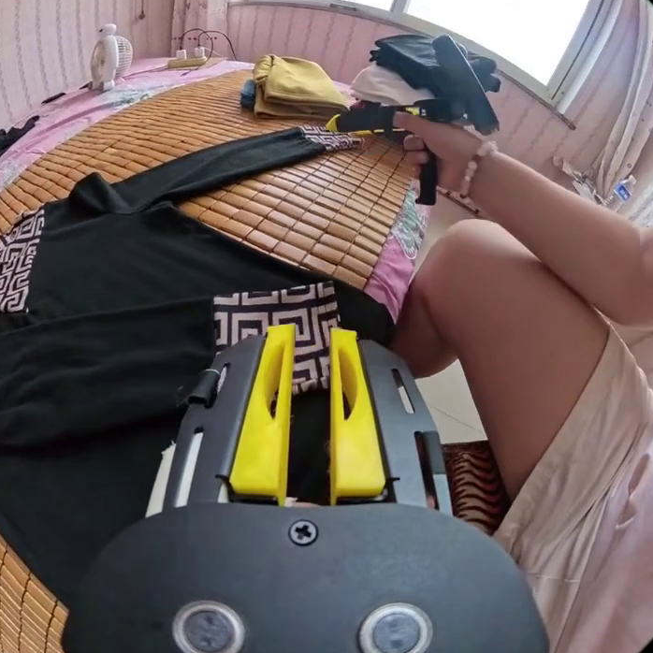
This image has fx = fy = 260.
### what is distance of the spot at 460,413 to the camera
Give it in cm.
102.2 cm

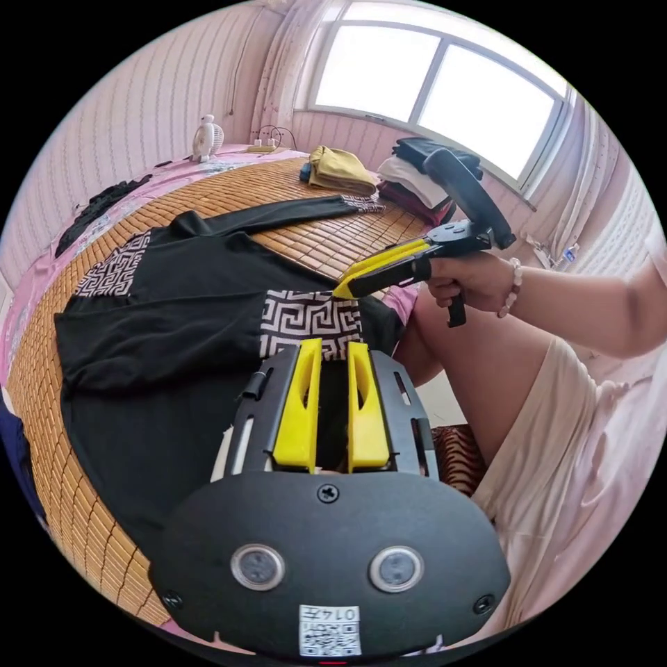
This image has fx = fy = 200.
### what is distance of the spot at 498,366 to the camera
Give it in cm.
24.7 cm

